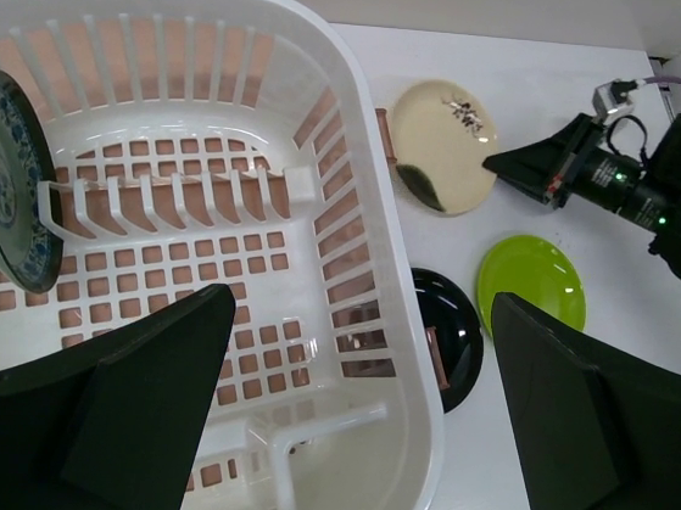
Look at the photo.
To end up at the blue plate at 11,185, should the rack at 356,191 be nudged left or right? Answer: left
Would a robot that picked up the cream plate at 442,144 and carried it to the blue plate at 11,185 need to move it farther from the camera or closer to the camera? Answer: closer
Toward which side of the picture must the cream plate at 442,144 be pushed to come into line with the gripper? Answer: left
If the robot picked up the blue plate at 11,185 and carried it to the black plate at 458,314, would that object end up farther from the camera or closer to it than where it started? Answer: farther
Would a person carrying the black plate at 458,314 over to the blue plate at 11,185 have to move it toward the right or the left side of the photo? Answer: left
